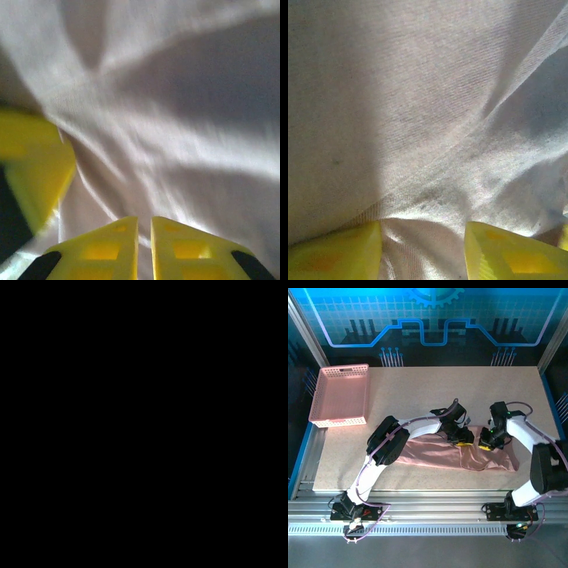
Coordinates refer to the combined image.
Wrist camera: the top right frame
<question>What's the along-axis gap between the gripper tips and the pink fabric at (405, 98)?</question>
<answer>1.3 cm.</answer>
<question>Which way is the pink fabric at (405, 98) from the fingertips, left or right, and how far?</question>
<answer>Left by 0.6 cm.</answer>
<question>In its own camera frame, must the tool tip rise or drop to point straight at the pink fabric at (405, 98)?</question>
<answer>Up.</answer>
